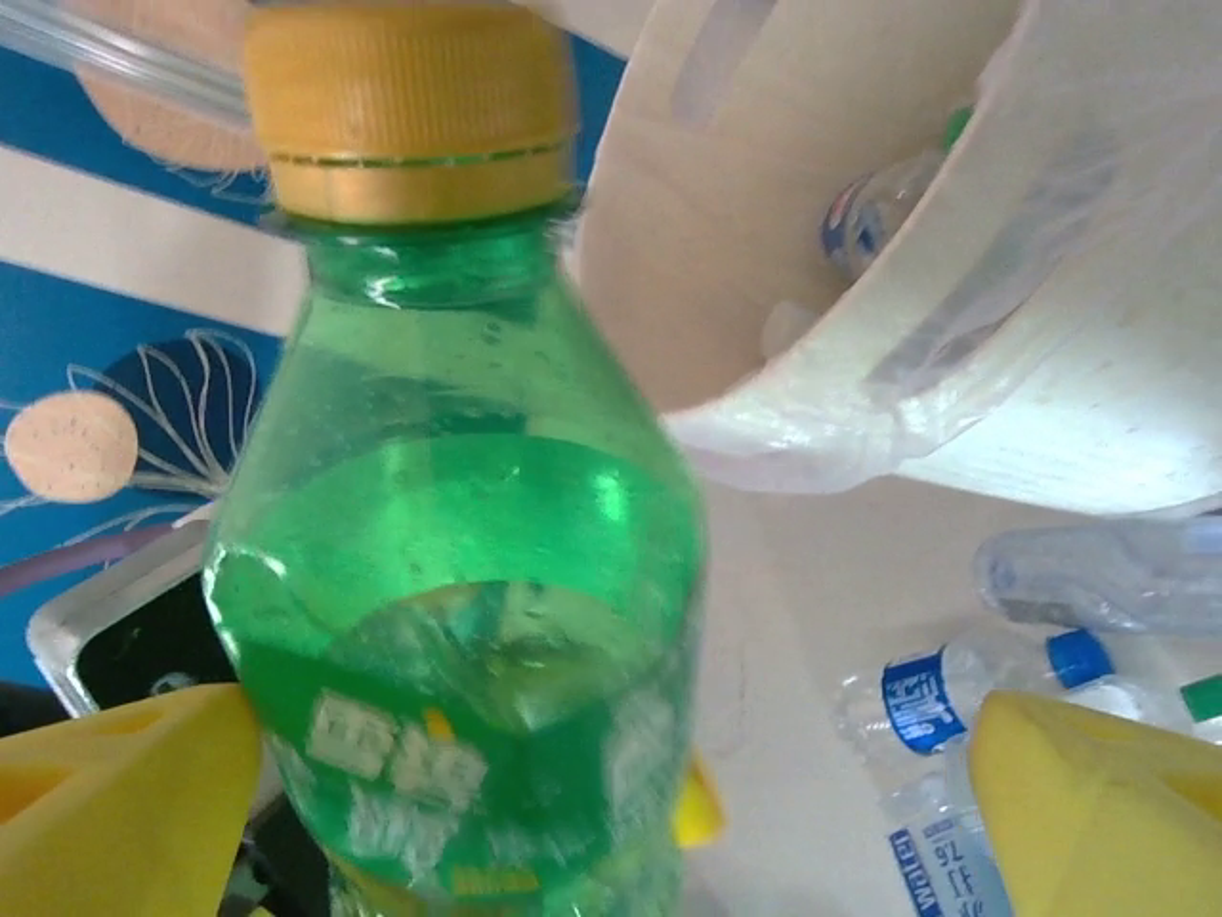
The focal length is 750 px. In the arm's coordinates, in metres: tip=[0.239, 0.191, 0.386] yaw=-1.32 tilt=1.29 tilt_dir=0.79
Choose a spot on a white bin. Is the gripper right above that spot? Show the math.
White bin: at (1024, 352)
Spot straight below the gripper: (618, 726)
Gap right in the picture ≈ -0.008 m (measured parallel to the ground, though from here the point appears right of the landing spot)
Gap up in the picture ≈ 0.115 m
Picture right, in the arm's axes = (cos(yaw), sin(yaw)) = (cos(-1.32), sin(-1.32)) = (0.248, -0.969)
Picture up, in the arm's axes = (-sin(yaw), cos(yaw)) = (0.969, 0.248)
Move = gap right × picture right + gap up × picture up = -0.008 × (0.248, -0.969) + 0.115 × (0.969, 0.248) = (0.109, 0.036) m
Target = tip + move = (0.239, 0.191) + (0.109, 0.036) = (0.348, 0.227) m
Distance to move = √(0.109² + 0.036²) = 0.115 m
Lined up (within 0.02 m)? 0.115 ≥ 0.02, so no
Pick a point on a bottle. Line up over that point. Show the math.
Bottle: at (455, 564)
Spot straight below the gripper: (618, 726)
Gap right in the picture ≈ 0.007 m (measured parallel to the ground, though from here the point appears left of the landing spot)
Gap up in the picture ≈ 0.015 m
Picture right, in the arm's axes = (cos(yaw), sin(yaw)) = (cos(-1.32), sin(-1.32)) = (0.248, -0.969)
Picture up, in the arm's axes = (-sin(yaw), cos(yaw)) = (0.969, 0.248)
Move = gap right × picture right + gap up × picture up = 0.007 × (0.248, -0.969) + 0.015 × (0.969, 0.248) = (0.016, -0.003) m
Target = tip + move = (0.239, 0.191) + (0.016, -0.003) = (0.255, 0.188) m
Distance to move = √(0.016² + (-0.003)²) = 0.016 m
Lined up before moving (within 0.02 m)? 0.016 < 0.02, so yes
